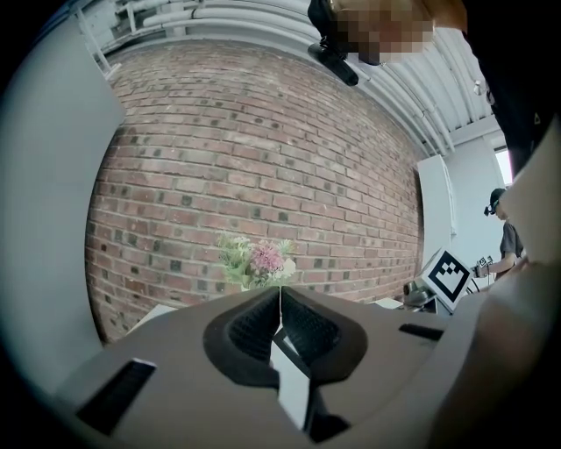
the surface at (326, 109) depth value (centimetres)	66.4
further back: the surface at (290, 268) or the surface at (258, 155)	surface at (258, 155)
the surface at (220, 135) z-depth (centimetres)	46.6
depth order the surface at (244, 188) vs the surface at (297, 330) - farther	surface at (244, 188)
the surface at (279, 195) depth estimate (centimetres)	52.6
